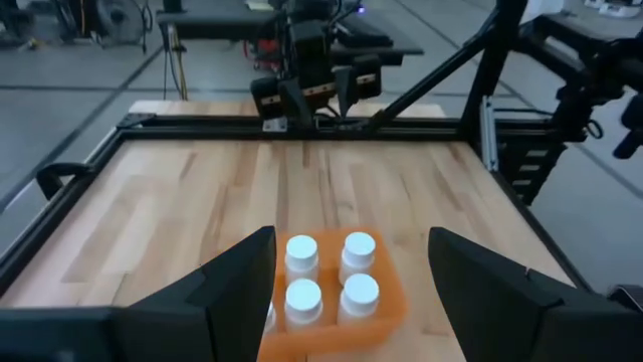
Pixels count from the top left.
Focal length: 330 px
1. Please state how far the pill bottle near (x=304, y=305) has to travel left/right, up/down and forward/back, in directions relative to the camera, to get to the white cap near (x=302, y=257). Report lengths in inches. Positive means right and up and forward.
[-0.2, 1.4, 1.7]
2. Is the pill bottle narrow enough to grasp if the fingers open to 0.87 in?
No.
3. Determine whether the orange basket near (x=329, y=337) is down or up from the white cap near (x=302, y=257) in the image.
down
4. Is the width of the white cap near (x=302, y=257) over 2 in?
No.
